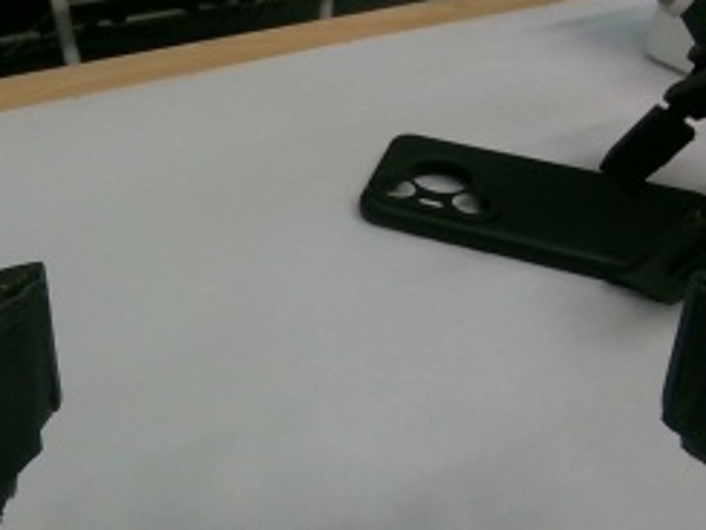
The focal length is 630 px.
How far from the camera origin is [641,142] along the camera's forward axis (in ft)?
1.044

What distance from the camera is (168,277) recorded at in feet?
0.860

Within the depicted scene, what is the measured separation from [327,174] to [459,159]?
0.069 metres

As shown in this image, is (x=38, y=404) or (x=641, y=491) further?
(x=641, y=491)

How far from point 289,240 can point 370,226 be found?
0.040m

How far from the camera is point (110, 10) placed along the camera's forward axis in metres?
1.988

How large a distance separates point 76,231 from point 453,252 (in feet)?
0.570

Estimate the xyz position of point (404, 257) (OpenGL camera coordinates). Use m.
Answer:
(0.022, 0.003, -0.283)

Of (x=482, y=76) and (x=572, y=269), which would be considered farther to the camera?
(x=482, y=76)

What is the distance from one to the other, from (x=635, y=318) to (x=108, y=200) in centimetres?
24.4

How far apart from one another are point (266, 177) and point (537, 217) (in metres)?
0.135

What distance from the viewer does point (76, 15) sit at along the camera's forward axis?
1.960m

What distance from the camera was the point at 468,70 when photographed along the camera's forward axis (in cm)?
44.0

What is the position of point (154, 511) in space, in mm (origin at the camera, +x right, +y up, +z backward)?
(-60, -75, -184)

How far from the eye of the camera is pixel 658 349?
9.92 inches

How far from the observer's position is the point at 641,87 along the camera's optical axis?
1.429 feet

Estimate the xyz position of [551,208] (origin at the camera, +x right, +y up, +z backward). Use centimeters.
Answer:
(9.3, 2.6, -30.3)

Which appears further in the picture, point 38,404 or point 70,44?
point 70,44

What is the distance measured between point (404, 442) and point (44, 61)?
76.95 inches

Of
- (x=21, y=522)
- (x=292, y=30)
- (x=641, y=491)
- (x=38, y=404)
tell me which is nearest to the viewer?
(x=38, y=404)

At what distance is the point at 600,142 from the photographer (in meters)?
0.375

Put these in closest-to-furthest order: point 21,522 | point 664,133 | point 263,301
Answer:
point 21,522 < point 263,301 < point 664,133

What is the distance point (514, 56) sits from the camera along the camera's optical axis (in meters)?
0.464
